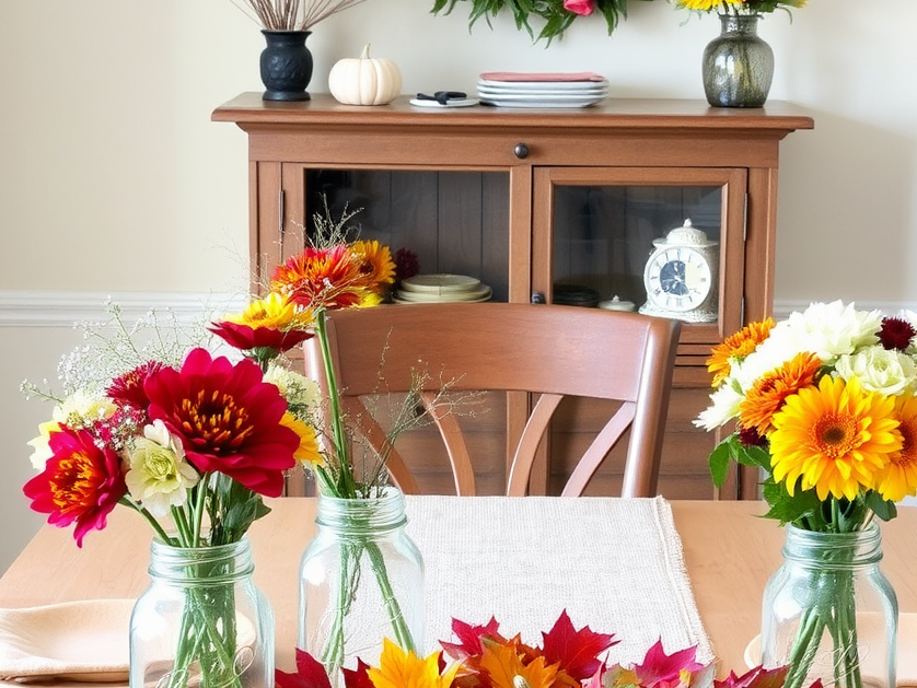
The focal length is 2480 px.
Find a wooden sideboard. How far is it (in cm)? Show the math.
Location: (534, 207)
Edge pixels: (217, 118), (768, 255)
Span in the image = √((768 − 217)² + (255 − 118)²) = 568 px
True span ≈ 86.5 cm
Distance = focal length × true span / span in the image = 2480 × 86.5 / 568 = 377.7 cm
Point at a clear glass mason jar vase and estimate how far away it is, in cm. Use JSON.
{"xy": [194, 657], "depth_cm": 182.7}
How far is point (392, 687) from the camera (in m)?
1.77
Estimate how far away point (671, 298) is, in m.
3.86
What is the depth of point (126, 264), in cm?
422.9
